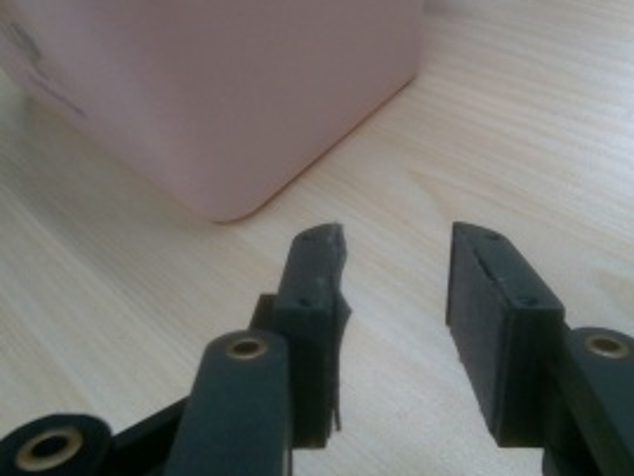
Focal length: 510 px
the depth at the point at [536, 404]?
=> 7.4 cm
Estimate the camera's range to the point at [64, 342].
=> 19.7 cm
Please tell me the depth of the point at [69, 27] as seen from the camera.
=> 16.1 cm
